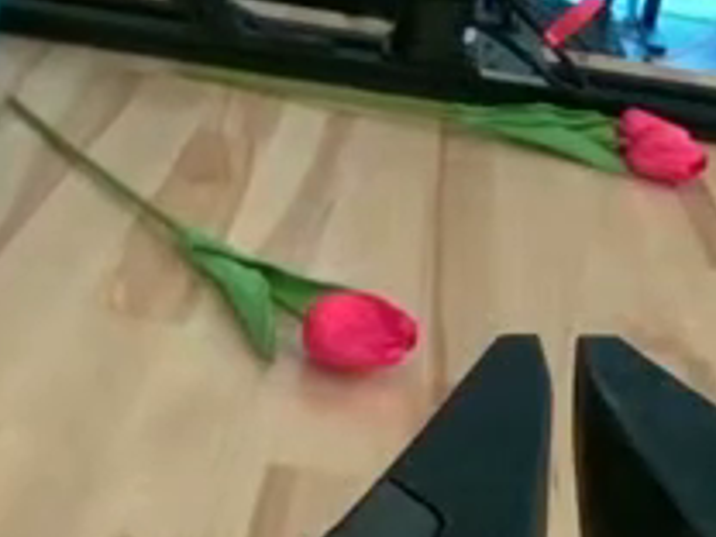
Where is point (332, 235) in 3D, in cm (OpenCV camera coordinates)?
(-1.1, -1.6, 54.3)

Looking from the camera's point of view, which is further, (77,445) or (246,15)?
(246,15)

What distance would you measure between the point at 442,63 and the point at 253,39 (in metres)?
0.127

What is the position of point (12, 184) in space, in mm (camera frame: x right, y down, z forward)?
(-164, -41, 556)

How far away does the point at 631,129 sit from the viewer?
681mm

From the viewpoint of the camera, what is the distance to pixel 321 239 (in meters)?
0.538

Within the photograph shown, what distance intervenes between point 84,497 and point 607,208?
1.170 ft

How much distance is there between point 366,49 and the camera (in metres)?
0.773

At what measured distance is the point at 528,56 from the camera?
75.6 cm

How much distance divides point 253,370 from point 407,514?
14.26 inches

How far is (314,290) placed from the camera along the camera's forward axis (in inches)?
19.05

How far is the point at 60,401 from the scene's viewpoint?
40.0 cm

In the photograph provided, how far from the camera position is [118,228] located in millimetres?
523

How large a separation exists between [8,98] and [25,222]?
165 mm

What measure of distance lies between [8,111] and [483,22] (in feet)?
1.011

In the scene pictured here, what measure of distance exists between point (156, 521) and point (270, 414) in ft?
0.220

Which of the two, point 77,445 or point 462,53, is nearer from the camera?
point 77,445

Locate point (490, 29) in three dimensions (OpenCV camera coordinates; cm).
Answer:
(9.1, -16.3, 74.9)

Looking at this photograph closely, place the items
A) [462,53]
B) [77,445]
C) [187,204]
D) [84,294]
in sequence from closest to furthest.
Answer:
[77,445] → [84,294] → [187,204] → [462,53]

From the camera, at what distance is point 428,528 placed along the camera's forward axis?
2.67 inches

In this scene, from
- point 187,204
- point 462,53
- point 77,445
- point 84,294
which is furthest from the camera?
point 462,53

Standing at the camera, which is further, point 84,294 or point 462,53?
point 462,53

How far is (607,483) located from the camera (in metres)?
0.088
